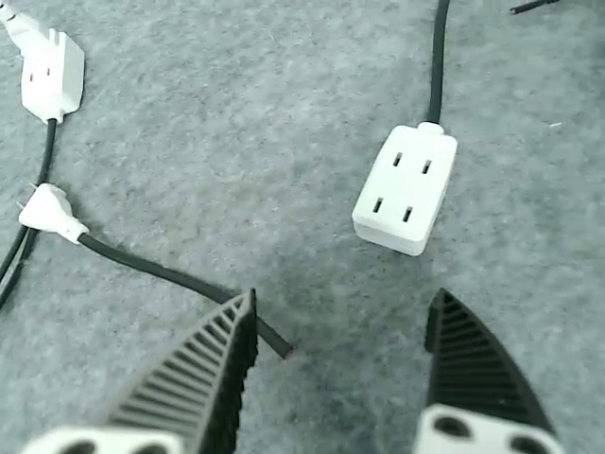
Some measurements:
Not the pixel distance, the real one: how far is the loose plug at (48, 210) from the white double outlet at (406, 189)? In centimeters, please. Roughly is fine.
16 centimetres

Estimate how far from the lens the white double outlet at (406, 189) is. In centimeters, please. Roughly is fine.
15 centimetres

Please tell me whether the loose plug at (48, 210) or the spot at pixel (266, 301) is farther from the camera.
the loose plug at (48, 210)

